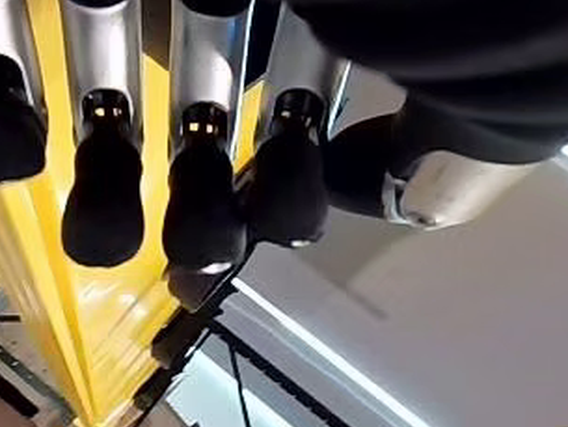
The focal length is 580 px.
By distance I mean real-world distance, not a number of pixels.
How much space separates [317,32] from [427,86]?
0.016m

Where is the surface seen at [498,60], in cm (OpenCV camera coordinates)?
(2.3, -1.7, 7.2)

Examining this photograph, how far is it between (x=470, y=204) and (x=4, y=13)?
0.305 ft

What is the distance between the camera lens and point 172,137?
12.3cm

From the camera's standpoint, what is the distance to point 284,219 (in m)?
0.113

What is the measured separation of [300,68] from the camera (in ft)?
0.360

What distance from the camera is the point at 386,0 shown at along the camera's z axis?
70 mm

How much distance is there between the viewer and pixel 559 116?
0.269ft

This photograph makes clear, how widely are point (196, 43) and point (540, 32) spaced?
63 mm

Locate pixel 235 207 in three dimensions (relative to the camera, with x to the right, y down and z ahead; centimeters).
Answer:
(-1.0, -0.1, 11.3)

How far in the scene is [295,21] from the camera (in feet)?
0.348

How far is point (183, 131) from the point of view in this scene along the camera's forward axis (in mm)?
121

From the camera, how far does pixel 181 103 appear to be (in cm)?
11.9

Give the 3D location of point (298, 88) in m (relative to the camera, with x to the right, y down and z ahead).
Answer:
(0.002, -0.023, 0.112)

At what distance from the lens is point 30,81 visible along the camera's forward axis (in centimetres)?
10.9
